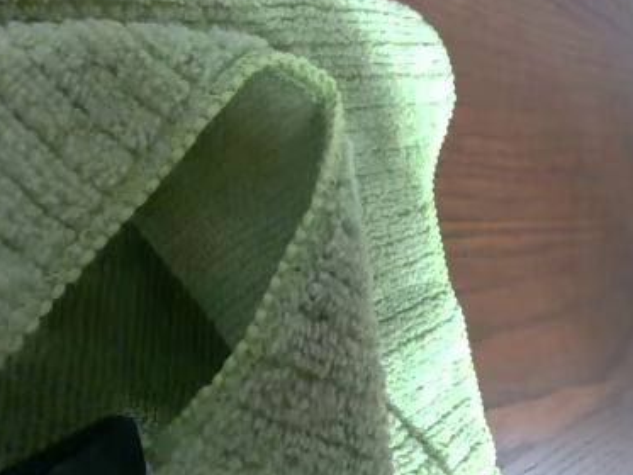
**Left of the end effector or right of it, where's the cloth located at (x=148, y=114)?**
left

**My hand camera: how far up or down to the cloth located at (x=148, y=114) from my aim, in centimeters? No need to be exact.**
5 up

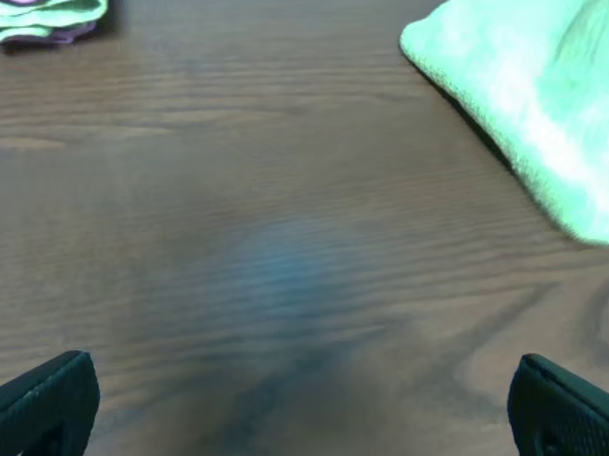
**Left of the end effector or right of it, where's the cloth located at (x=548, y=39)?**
right

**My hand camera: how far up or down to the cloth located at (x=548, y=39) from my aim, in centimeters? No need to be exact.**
4 up

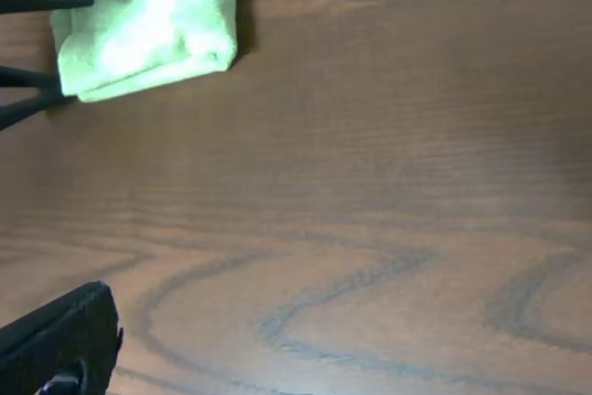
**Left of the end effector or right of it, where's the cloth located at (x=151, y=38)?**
left

